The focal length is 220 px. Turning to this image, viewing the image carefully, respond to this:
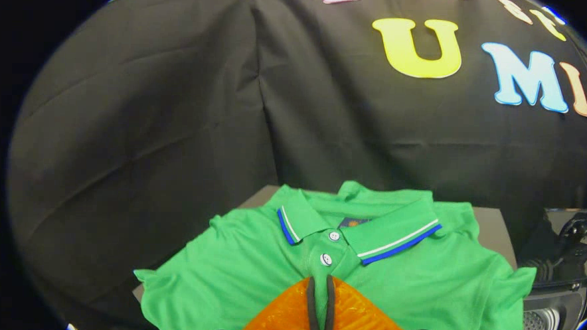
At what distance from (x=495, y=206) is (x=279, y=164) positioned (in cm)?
92.9

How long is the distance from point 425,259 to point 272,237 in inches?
6.62

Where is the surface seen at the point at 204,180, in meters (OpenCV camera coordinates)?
(-0.310, 0.051, 0.714)

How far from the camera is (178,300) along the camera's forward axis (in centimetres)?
15.1

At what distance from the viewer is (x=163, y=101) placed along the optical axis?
0.593m

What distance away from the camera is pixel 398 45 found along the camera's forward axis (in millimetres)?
616

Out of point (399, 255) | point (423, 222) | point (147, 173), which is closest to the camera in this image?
point (399, 255)

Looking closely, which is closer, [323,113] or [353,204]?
[353,204]

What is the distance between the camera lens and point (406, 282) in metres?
0.137

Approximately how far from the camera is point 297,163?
89.0 cm

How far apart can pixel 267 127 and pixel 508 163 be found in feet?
3.151

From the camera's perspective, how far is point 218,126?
738 mm

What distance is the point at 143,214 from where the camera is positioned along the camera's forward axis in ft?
1.855

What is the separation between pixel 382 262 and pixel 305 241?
87mm

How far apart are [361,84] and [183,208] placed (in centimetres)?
79.2

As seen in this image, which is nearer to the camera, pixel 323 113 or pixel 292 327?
pixel 292 327

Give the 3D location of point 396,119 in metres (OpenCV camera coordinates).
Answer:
(0.356, -0.199, 0.702)

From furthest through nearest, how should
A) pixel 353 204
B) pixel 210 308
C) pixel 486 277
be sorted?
1. pixel 353 204
2. pixel 210 308
3. pixel 486 277

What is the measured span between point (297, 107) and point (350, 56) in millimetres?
302

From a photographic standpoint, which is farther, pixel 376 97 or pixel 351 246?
pixel 376 97

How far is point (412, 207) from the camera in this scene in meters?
0.214

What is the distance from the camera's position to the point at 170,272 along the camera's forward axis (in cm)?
19.9

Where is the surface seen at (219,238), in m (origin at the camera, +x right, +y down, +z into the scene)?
(-0.097, 0.103, 0.251)
